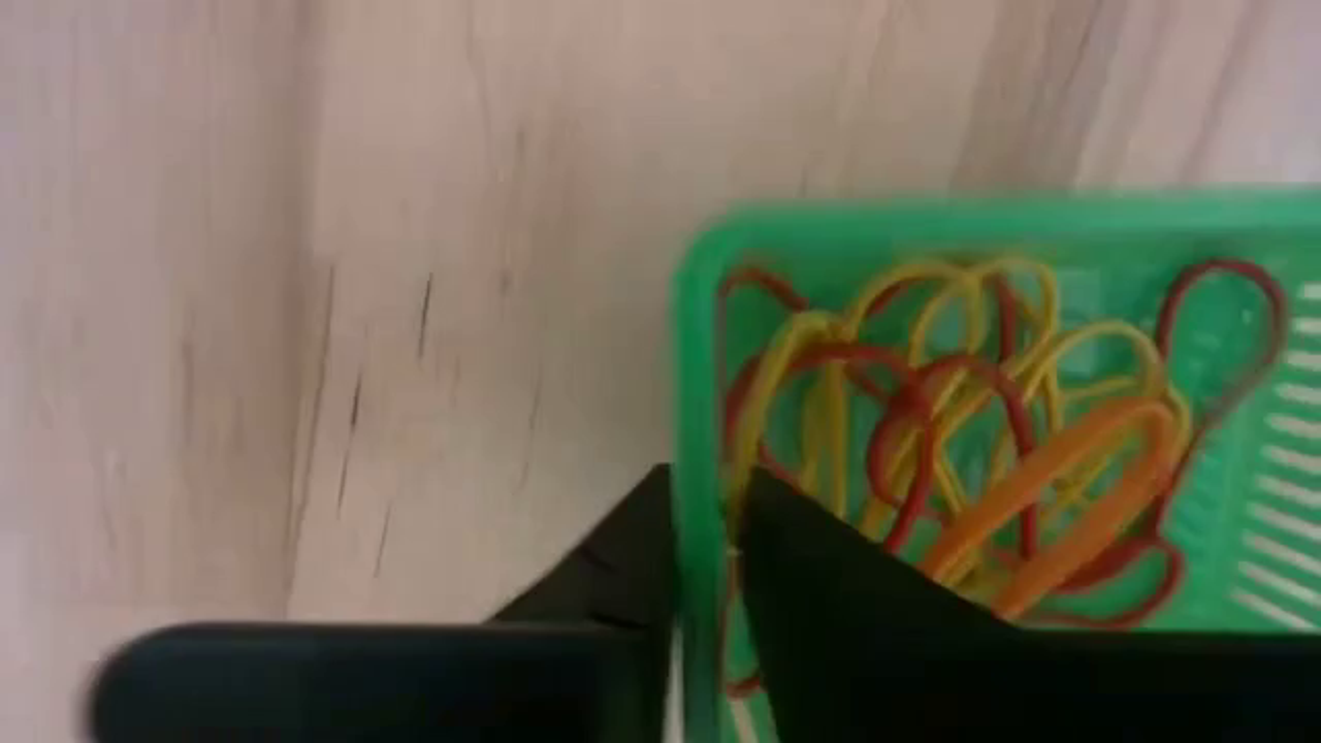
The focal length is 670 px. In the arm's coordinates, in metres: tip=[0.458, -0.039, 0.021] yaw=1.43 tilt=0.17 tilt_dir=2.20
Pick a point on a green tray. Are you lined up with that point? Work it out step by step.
Green tray: pixel (1117, 240)
Where the gripper would land: (693, 436)
Offset right in the image: about 0.081 m
Offset up in the image: about 0.039 m
Image right, in the arm's axes = (cos(yaw), sin(yaw)) = (cos(1.43), sin(1.43)) = (0.140, 0.990)
Image up, in the arm's axes = (-sin(yaw), cos(yaw)) = (-0.990, 0.140)
Move = offset right * image right + offset up * image up = 0.081 * (0.140, 0.990) + 0.039 * (-0.990, 0.140) = (-0.027, 0.086) m
Goal = tip + move = (0.458, -0.039) + (-0.027, 0.086) = (0.431, 0.047) m
Distance to move = sqrt((-0.027)^2 + 0.086^2) = 0.090 m
Lined up (within 0.02 m)? 0.090 >= 0.02, so no
